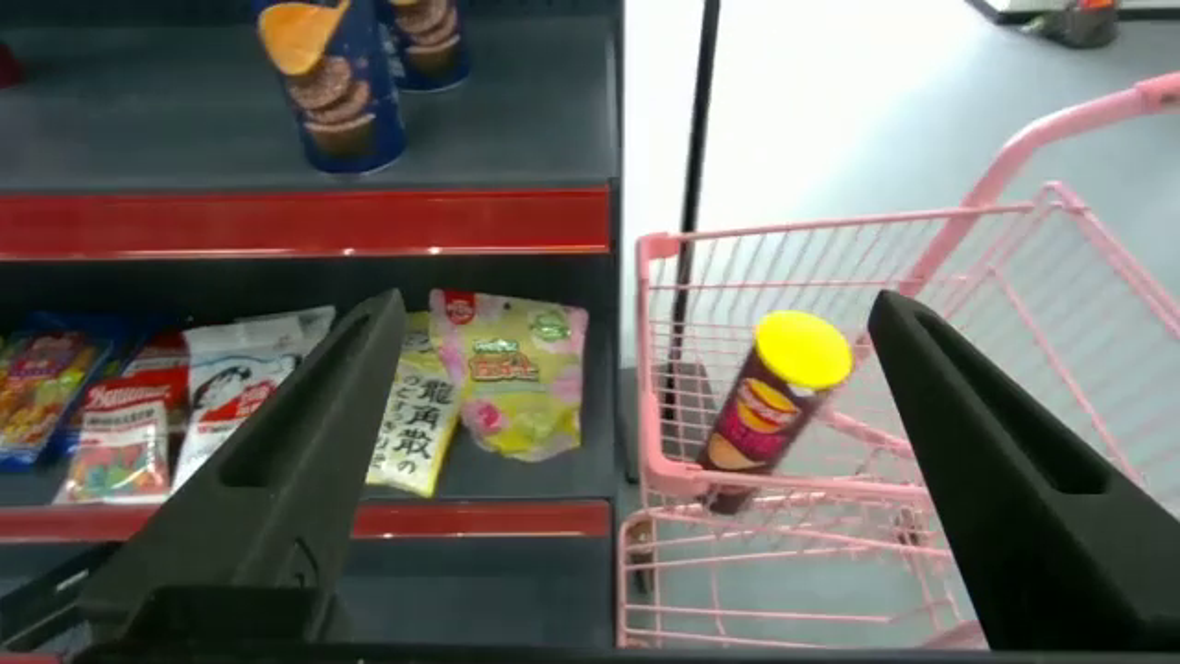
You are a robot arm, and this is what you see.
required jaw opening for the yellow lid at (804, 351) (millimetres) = 68
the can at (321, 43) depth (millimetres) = 323
